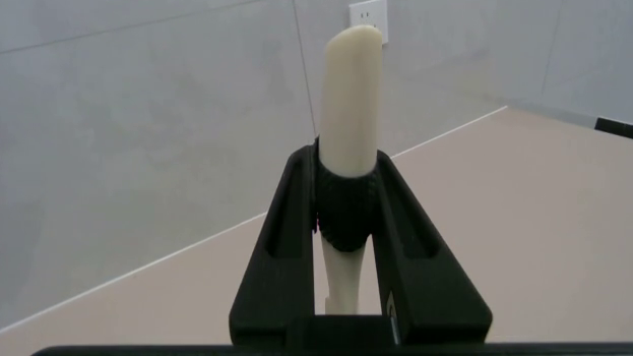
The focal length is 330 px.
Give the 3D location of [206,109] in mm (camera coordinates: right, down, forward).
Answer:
(-149, -93, 450)

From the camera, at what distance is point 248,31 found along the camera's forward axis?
1.421ft

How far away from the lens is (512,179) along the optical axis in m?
0.556

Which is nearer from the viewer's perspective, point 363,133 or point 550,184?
point 363,133

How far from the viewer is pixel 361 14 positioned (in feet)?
1.632

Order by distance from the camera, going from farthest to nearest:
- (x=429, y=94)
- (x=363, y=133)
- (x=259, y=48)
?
(x=429, y=94)
(x=259, y=48)
(x=363, y=133)

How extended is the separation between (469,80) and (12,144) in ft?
2.410

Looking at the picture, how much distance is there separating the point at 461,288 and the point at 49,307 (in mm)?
580

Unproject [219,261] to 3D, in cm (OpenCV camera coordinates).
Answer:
(-14.6, 12.6, 49.9)

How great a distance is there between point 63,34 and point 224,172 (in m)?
0.246

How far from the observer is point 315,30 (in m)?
0.479

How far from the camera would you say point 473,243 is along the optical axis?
46.0cm

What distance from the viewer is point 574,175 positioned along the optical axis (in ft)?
1.797

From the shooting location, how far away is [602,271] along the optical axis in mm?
408

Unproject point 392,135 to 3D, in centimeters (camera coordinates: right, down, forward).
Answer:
(14.5, -8.0, 63.7)

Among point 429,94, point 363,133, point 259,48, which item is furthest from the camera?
point 429,94

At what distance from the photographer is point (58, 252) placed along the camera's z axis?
0.432m

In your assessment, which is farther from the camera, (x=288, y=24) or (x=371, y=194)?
(x=288, y=24)

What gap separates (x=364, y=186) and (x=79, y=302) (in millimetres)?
533

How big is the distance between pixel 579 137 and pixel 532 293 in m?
0.400

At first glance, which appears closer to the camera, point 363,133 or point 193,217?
point 363,133

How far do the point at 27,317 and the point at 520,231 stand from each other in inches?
27.26

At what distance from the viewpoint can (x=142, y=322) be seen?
43.0 cm
